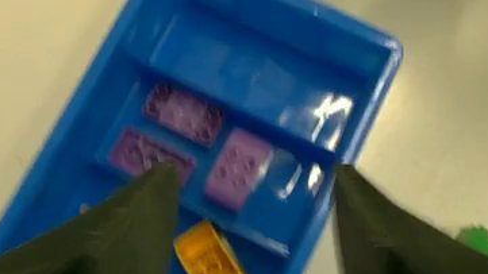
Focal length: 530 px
Input: which is farther from the gripper fingertips, the purple lego located at [241, 162] or the purple brick located at [137, 151]?
Output: the purple brick
Input: Seen in this image, does the gripper lie left or right of the blue tray located at [299, 74]?
Output: left
Input: If someone slid the purple lego located at [241, 162] over to the blue tray located at [299, 74], would it travel up or down in the frame?
Output: up
